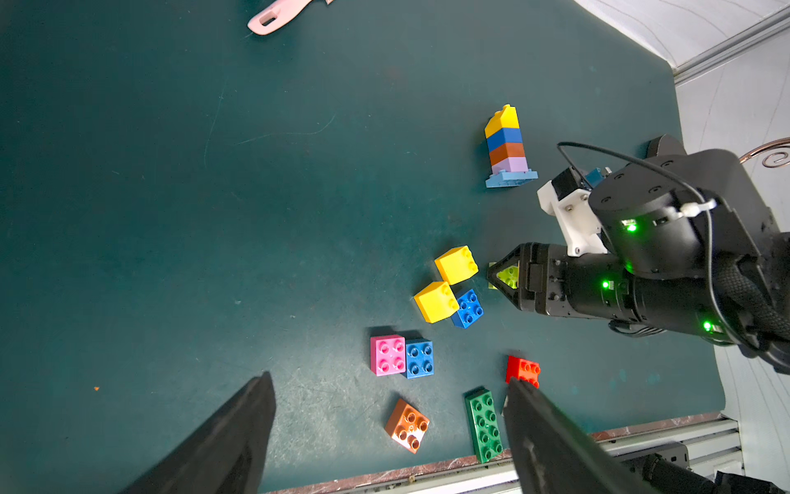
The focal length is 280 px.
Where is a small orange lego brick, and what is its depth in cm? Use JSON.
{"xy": [407, 426], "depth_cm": 26.9}
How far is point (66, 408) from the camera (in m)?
0.196
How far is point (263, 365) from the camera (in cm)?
24.4
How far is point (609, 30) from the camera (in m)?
0.533
